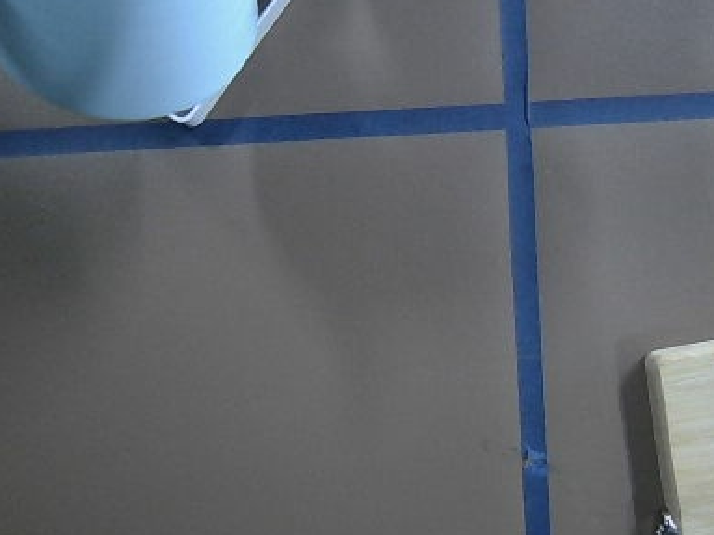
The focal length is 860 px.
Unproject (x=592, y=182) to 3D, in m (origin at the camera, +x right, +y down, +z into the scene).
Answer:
(0.090, -0.033, 0.327)

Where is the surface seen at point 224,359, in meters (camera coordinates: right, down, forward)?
(-0.050, 0.035, 0.335)

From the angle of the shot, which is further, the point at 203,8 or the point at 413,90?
the point at 413,90

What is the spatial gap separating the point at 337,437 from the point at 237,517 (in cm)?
5.0

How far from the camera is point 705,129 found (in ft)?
1.063

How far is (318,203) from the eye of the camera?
1.093 ft

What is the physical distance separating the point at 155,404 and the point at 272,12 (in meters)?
0.153

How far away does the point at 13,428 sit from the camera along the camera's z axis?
340 mm

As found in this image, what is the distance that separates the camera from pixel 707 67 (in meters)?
0.324

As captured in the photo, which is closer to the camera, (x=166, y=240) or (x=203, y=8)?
(x=203, y=8)

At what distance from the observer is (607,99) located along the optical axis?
1.072 ft

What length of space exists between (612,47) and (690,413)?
0.142 meters

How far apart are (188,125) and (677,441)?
0.716ft

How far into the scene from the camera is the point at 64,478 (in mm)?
339

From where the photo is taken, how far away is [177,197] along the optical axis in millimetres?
337

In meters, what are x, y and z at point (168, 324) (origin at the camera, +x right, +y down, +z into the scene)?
(-0.071, 0.022, 0.337)

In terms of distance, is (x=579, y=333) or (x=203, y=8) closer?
(x=203, y=8)

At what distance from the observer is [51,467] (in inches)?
13.34

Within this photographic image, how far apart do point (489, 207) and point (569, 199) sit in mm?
31

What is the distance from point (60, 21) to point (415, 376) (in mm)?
178

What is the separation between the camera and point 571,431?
32.7 centimetres
